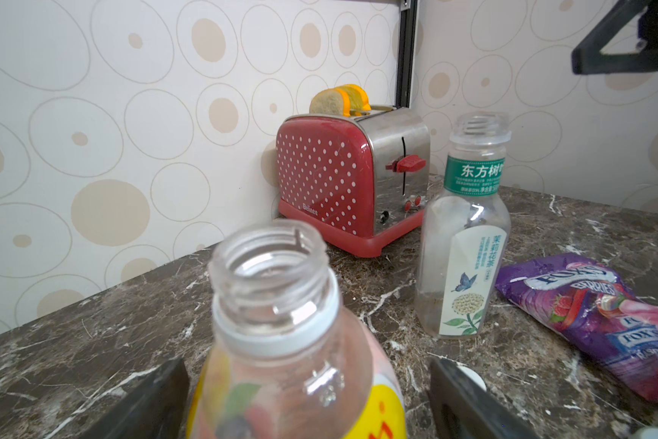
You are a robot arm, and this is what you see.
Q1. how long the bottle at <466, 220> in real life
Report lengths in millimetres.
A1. 201 millimetres

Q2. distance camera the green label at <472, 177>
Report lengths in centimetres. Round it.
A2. 20 centimetres

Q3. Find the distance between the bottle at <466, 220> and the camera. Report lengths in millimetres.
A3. 211 millimetres

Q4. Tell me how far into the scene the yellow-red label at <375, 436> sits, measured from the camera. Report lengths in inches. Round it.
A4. 2 inches

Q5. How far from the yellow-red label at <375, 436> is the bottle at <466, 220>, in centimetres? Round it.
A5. 20 centimetres

